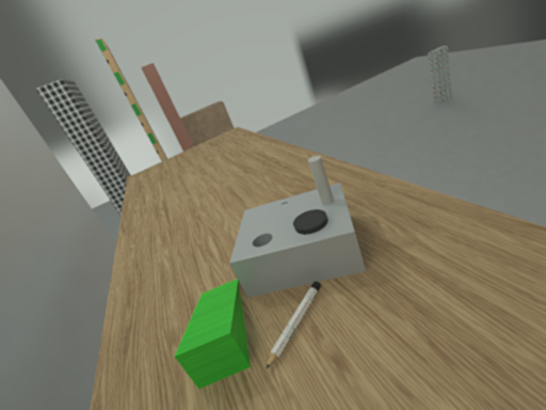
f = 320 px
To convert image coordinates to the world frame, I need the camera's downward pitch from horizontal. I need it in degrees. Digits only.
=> 26
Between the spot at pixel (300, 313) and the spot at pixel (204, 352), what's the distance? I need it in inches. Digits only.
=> 4.4
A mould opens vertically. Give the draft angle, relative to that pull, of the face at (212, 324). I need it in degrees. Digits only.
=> 71
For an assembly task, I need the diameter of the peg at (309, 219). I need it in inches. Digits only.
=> 1.8
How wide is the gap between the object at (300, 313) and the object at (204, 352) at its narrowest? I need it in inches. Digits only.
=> 0.8
